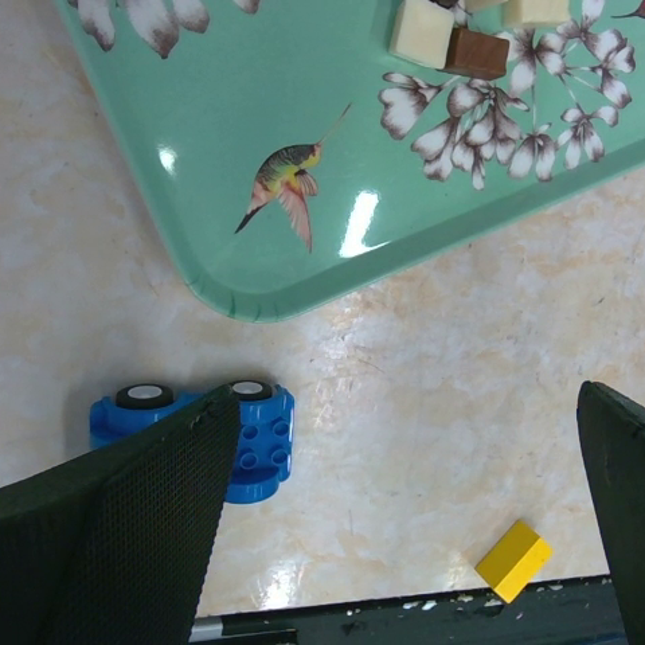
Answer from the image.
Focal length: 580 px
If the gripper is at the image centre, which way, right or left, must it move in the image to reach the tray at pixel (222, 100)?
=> Left.
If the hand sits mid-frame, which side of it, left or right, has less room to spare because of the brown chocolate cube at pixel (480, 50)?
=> Right.
